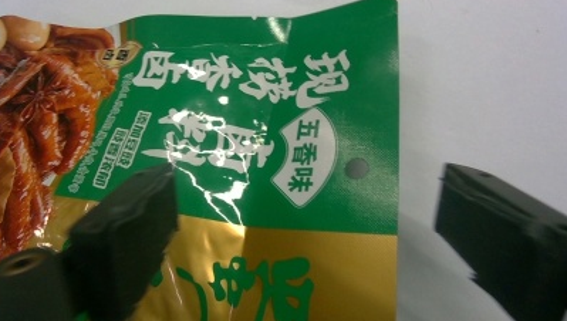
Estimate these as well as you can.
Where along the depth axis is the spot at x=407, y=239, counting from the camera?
Around 12.0 cm
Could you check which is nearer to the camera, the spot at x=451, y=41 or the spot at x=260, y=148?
The spot at x=260, y=148
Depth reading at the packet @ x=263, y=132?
Around 13.0 cm
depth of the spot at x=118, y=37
Around 16.1 cm
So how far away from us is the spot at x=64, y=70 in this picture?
Around 15.6 cm
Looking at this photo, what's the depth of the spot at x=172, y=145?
Around 12.8 cm
